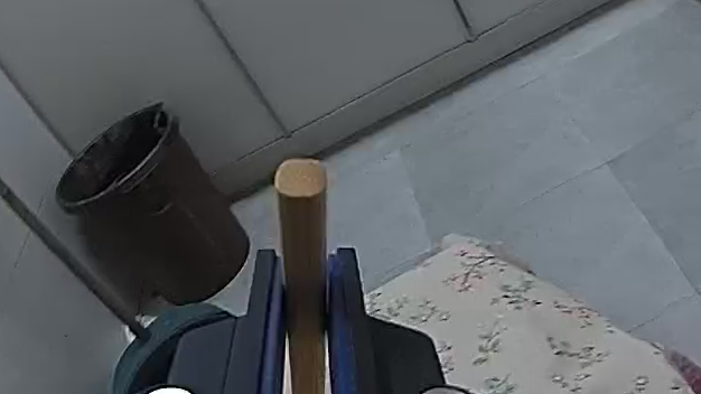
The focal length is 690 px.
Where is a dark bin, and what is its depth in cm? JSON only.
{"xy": [148, 204], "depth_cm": 111.2}
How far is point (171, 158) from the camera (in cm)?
114.2
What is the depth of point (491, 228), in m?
1.026
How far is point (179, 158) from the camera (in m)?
1.157
